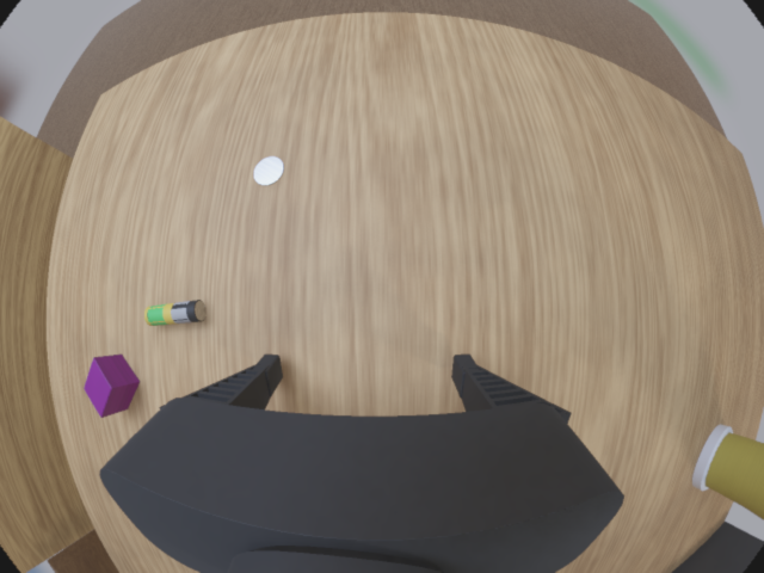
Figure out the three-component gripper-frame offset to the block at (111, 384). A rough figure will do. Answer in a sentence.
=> Head 18 centimeters to the left, 2 centimeters down and 3 centimeters back.
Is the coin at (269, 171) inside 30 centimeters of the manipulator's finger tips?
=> yes
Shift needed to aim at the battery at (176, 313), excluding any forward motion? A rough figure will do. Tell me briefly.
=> Approximately 12 centimeters to the left and 3 centimeters up.
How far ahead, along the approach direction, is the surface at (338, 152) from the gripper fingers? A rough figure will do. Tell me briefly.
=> 5 centimeters along the approach axis.
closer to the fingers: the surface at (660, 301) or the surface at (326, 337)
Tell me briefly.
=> The surface at (326, 337).
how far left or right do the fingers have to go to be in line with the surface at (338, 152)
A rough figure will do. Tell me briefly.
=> Approximately 2 centimeters to the left.
